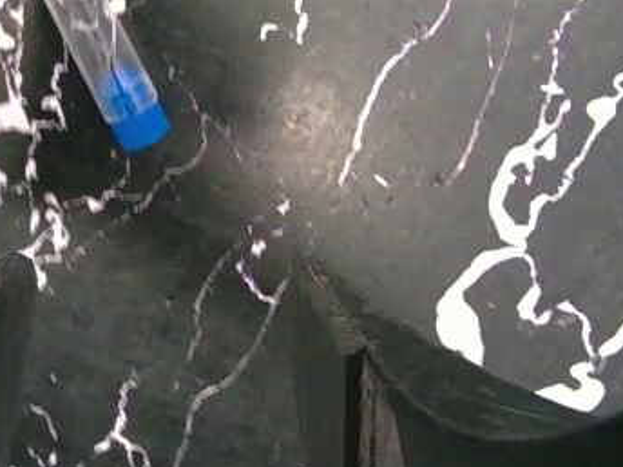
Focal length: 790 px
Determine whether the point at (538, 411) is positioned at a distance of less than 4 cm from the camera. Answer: no
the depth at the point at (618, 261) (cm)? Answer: Its depth is about 23.1 cm.
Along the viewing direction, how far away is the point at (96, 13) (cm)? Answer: Somewhere near 16.7 cm.
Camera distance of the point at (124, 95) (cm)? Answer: 17.2 cm.
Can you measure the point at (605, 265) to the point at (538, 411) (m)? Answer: That's roughly 0.163 m.
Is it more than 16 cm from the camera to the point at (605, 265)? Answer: yes
